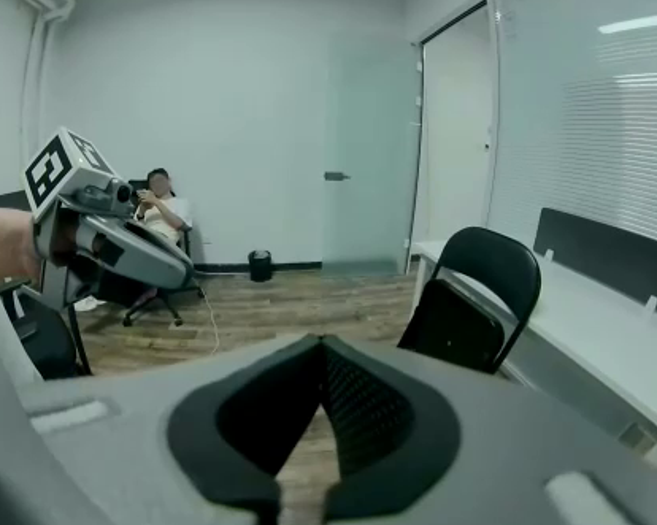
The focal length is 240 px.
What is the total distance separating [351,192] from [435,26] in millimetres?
1681

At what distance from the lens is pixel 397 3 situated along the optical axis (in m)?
1.518

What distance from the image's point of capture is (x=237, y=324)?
1696 millimetres

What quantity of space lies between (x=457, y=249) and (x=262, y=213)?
5.765 feet

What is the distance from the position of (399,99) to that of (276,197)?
1465mm

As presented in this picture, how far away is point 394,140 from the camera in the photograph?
1.960 meters

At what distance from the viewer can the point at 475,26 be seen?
1.722 metres

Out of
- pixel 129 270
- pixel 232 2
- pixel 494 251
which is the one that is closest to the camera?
pixel 129 270

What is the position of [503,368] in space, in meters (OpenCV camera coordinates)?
(1.088, 0.705, 1.303)

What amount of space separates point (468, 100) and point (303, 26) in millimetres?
1995

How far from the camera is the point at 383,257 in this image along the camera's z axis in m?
2.412

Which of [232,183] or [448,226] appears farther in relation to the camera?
[448,226]

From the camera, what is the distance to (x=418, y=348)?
3.490 feet

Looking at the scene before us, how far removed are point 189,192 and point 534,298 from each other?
8.036 ft

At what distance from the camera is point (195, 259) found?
7.343 feet

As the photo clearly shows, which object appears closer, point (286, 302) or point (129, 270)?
point (129, 270)

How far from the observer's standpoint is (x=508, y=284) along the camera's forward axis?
2.178 feet

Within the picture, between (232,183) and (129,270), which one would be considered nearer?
(129,270)

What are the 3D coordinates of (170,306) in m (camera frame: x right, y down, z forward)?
(-1.181, 0.372, 1.632)

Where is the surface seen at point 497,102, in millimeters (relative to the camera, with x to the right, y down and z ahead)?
(1047, -922, 1074)

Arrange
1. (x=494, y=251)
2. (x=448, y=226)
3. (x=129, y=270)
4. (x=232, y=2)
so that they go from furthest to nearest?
(x=448, y=226)
(x=232, y=2)
(x=494, y=251)
(x=129, y=270)

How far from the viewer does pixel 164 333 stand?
147.7 centimetres

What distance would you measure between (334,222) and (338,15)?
2024mm
